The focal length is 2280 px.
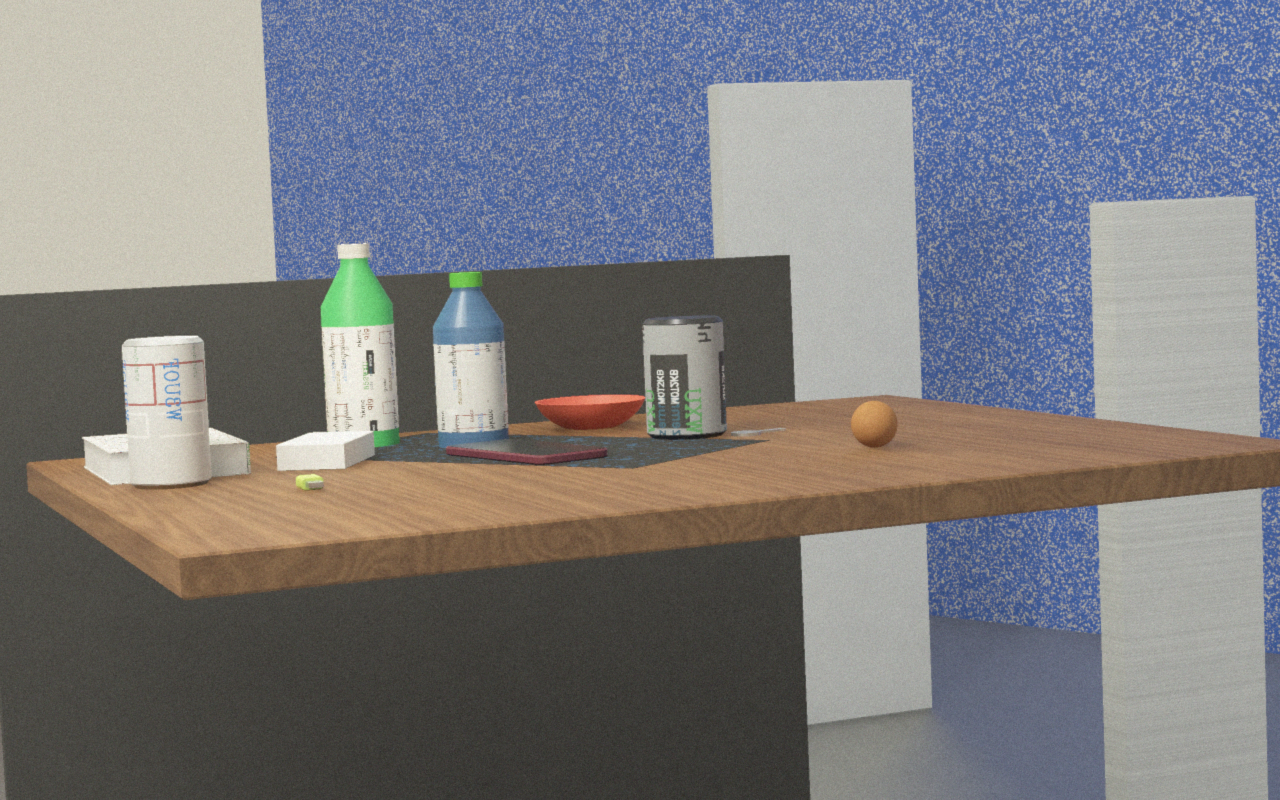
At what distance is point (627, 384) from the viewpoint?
263.6cm

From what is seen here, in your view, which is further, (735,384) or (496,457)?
(735,384)

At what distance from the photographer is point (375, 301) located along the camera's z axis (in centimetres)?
213.2

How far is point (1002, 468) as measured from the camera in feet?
5.74

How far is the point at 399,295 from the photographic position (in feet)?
8.28

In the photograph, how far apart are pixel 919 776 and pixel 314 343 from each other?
76.51 inches

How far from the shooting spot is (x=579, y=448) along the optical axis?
1.96 meters

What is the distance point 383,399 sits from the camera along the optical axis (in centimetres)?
213.9

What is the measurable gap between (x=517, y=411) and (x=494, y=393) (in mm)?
497

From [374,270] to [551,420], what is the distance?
4.90m

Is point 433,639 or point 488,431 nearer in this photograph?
point 488,431

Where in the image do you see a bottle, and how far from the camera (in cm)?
(359, 351), 212.6 cm

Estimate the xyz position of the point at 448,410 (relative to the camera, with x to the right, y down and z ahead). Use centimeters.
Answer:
(-17.6, 1.0, 208.8)

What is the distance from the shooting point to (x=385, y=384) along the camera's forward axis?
2.14 meters

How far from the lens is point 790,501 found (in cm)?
163.4

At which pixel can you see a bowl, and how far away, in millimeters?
(590, 410), 2194 millimeters

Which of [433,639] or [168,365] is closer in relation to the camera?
[168,365]

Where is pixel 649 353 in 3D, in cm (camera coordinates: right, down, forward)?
(0.9, -4.3, 208.7)

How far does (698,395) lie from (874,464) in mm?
297
